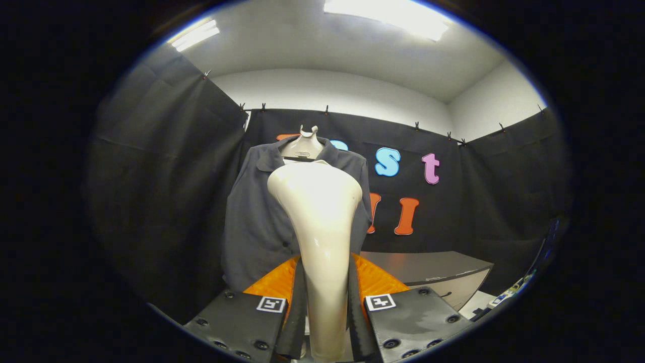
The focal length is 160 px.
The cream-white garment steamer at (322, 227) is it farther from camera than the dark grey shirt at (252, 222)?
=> no
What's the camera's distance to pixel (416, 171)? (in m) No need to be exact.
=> 1.24 m
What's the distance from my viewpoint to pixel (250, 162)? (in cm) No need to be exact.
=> 52 cm
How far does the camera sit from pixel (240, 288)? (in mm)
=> 387 mm
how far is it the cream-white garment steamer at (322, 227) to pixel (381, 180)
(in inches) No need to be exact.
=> 46 in
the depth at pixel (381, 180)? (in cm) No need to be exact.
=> 122 cm
